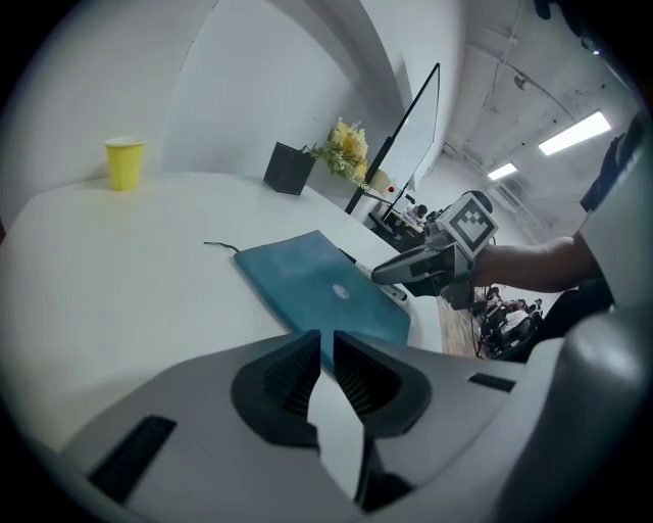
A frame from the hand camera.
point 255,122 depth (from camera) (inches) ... 16.6
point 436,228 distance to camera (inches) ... 8.3
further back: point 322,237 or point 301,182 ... point 301,182
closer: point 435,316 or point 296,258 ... point 296,258
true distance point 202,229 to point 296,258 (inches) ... 5.3
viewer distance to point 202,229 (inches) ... 6.7
